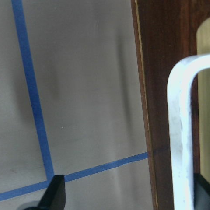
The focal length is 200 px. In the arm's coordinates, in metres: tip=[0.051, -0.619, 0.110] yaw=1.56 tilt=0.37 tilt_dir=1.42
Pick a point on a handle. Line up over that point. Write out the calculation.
Handle: pixel (181, 131)
Going straight down, the gripper lands at: (87, 136)
Gap right in the picture ≈ 0.022 m
Gap up in the picture ≈ 0.045 m
Picture right, in the arm's axes = (cos(yaw), sin(yaw)) = (cos(1.56), sin(1.56)) = (0.011, 1.000)
Picture up, in the arm's axes = (-sin(yaw), cos(yaw)) = (-1.000, 0.011)
Move = gap right × picture right + gap up × picture up = 0.022 × (0.011, 1.000) + 0.045 × (-1.000, 0.011) = (-0.045, 0.022) m
New position = tip + move = (0.051, -0.619) + (-0.045, 0.022) = (0.006, -0.597) m
Distance to move = √((-0.045)² + 0.022²) = 0.050 m
Lined up before the move (within 0.02 m)? 0.050 ≥ 0.02, so no
